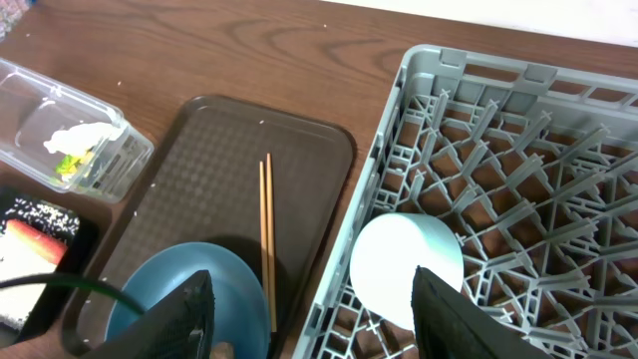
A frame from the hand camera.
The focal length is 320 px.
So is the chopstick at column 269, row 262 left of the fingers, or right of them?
left
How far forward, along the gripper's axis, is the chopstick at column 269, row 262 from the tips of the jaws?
10.5 in
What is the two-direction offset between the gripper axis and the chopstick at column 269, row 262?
2.4 in left, 8.1 in down
